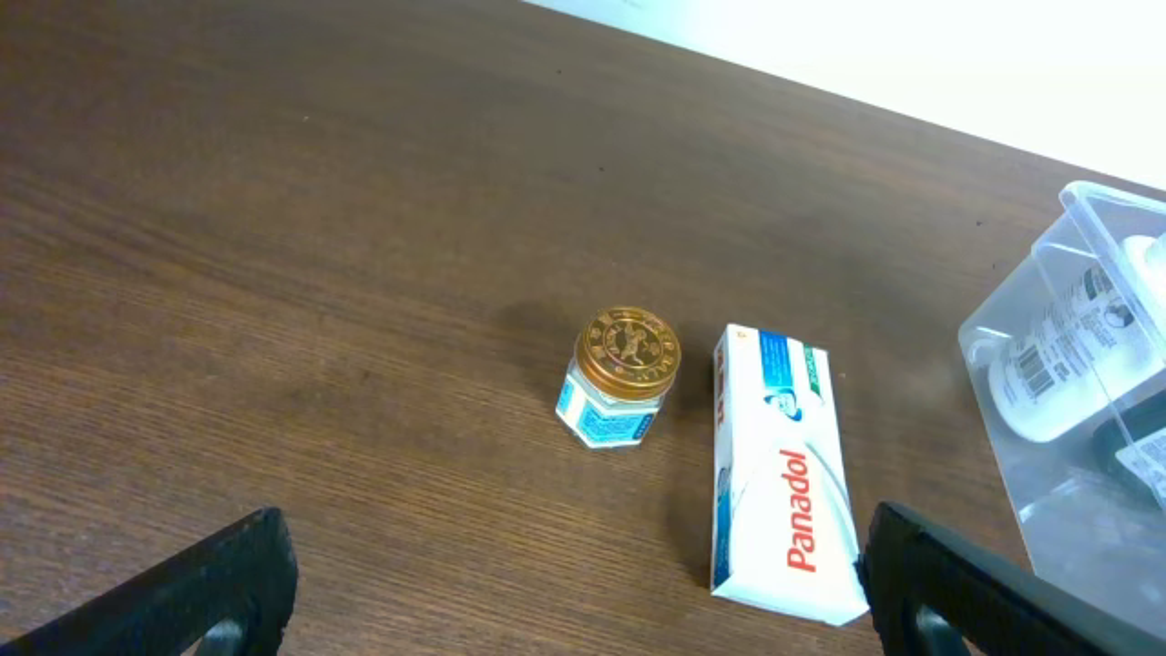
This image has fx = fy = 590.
The wider of the round gold-coloured disc and the Panadol box at (x=784, y=522) in real life is the Panadol box.
To be horizontally centred in the photo, the Panadol box at (x=784, y=522) would need to move left.
the location of the round gold-coloured disc at (x=629, y=345) relative to the Panadol box at (x=784, y=522), in camera left/right, up/down, forward/back: 57 mm to the left, 65 mm up and 8 mm forward
